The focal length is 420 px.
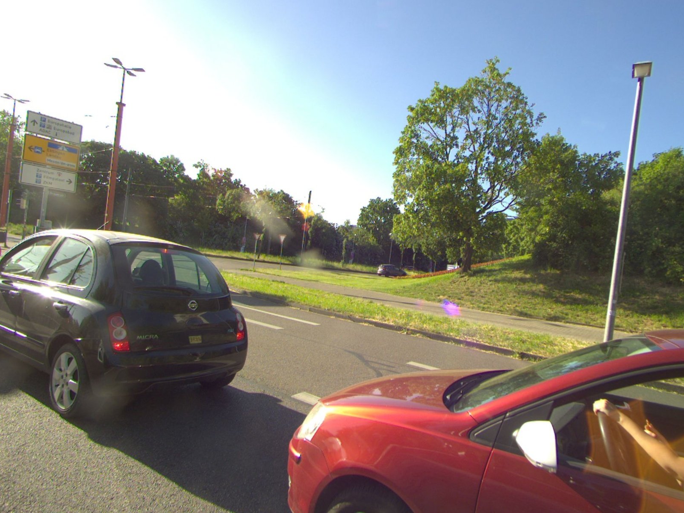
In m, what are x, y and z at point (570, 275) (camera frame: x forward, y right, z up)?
(19.68, 10.93, -0.87)

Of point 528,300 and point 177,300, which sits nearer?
point 177,300

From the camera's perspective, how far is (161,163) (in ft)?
245

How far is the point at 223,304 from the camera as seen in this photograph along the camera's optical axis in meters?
4.29

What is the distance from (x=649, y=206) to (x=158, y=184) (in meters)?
63.9

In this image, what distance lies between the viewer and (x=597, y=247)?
19036mm

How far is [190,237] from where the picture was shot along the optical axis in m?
72.3

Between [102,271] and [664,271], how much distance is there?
20813 millimetres

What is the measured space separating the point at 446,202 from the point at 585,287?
7086 mm

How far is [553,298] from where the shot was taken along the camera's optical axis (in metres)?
17.7

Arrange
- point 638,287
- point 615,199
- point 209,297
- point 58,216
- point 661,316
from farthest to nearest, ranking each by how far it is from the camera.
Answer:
1. point 58,216
2. point 615,199
3. point 638,287
4. point 661,316
5. point 209,297

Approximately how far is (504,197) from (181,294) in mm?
23501

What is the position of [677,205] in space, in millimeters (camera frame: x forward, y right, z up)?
(19086, 15659, 2277)

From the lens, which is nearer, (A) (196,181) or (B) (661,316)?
(B) (661,316)

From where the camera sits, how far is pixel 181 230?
7218 cm

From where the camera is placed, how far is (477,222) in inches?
769

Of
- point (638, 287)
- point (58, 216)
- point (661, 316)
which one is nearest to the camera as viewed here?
point (661, 316)

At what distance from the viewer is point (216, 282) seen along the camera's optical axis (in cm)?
444

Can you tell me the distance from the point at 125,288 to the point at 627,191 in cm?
978

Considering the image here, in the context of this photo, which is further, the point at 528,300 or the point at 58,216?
the point at 58,216

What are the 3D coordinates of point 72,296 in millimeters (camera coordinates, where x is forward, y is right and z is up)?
(3635, -2251, -321)

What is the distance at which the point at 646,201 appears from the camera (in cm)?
1829

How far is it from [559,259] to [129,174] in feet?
200
